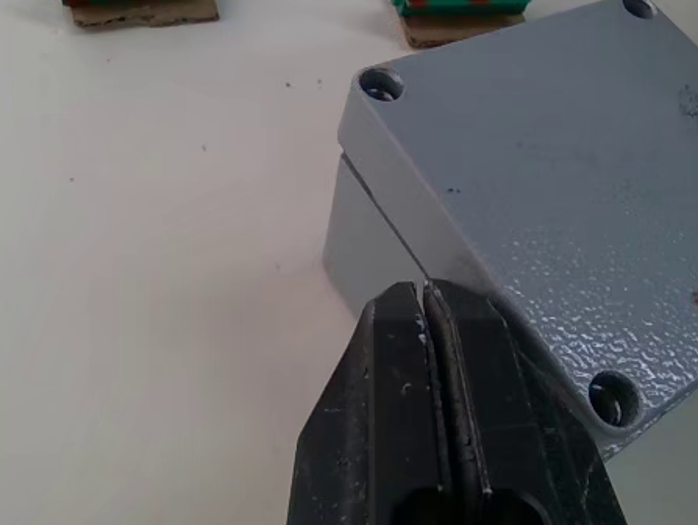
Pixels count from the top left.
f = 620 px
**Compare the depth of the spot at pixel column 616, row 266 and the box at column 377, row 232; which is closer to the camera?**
The closer one is the spot at pixel column 616, row 266.

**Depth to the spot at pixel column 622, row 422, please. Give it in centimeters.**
The spot at pixel column 622, row 422 sits about 8.6 cm away.

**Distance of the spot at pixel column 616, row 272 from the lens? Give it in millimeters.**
Somewhere near 95 mm.

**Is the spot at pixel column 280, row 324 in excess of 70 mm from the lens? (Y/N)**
Y

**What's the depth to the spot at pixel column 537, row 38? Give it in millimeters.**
Approximately 118 mm.

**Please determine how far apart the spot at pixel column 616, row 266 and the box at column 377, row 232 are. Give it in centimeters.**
It's about 4.3 cm.

